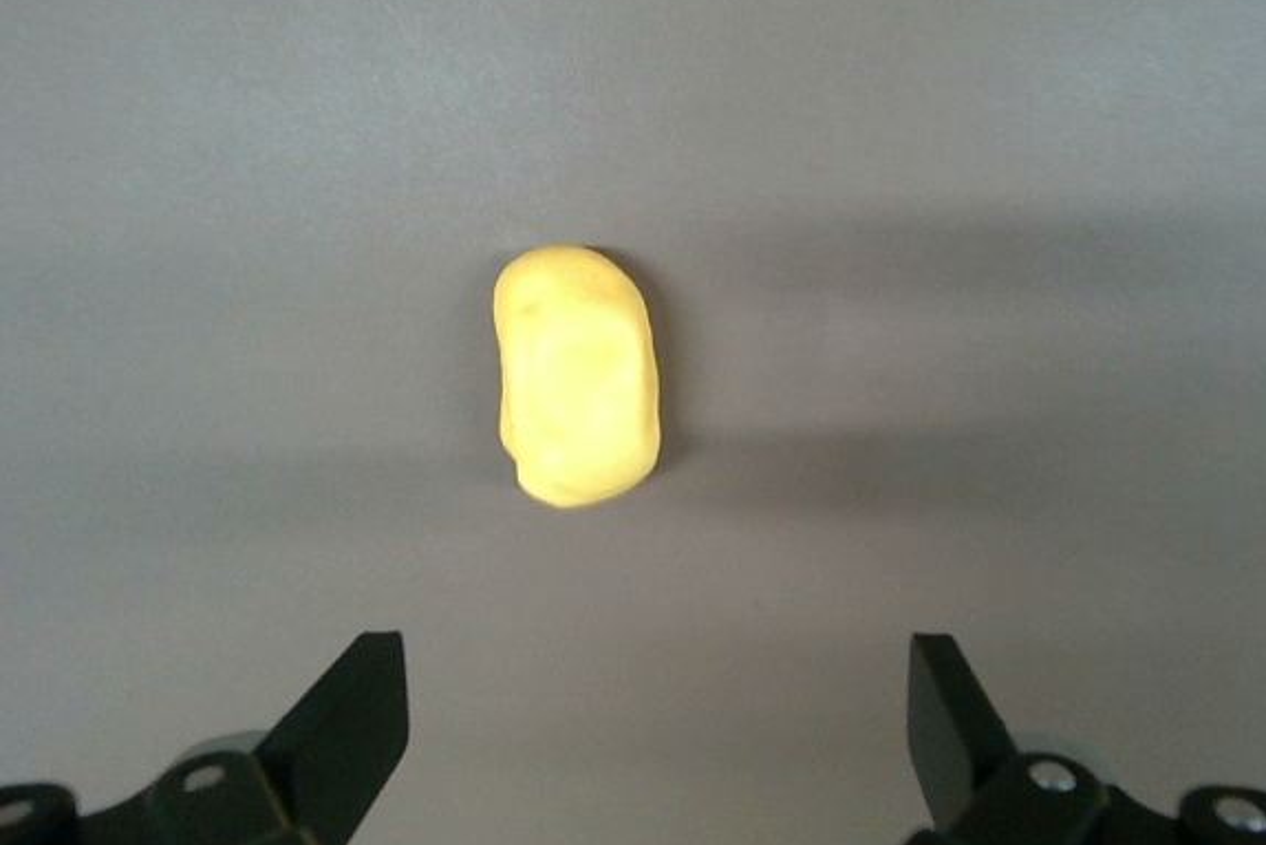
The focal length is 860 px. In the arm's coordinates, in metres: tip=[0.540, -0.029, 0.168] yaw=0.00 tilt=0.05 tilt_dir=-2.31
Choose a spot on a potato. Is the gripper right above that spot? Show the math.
Potato: at (578, 376)
Going straight down, the gripper lands at: (701, 477)
Gap right in the picture ≈ -0.036 m
Gap up in the picture ≈ 0.046 m
Picture right, in the arm's axes = (cos(yaw), sin(yaw)) = (cos(0.00), sin(0.00)) = (1.000, 0.000)
Picture up, in the arm's axes = (-sin(yaw), cos(yaw)) = (0.000, 1.000)
Move = gap right × picture right + gap up × picture up = -0.036 × (1.000, 0.000) + 0.046 × (0.000, 1.000) = (-0.036, 0.046) m
Target = tip + move = (0.540, -0.029) + (-0.036, 0.046) = (0.504, 0.017) m
Distance to move = √((-0.036)² + 0.046²) = 0.058 m
Lined up (within 0.02 m)? 0.058 ≥ 0.02, so no
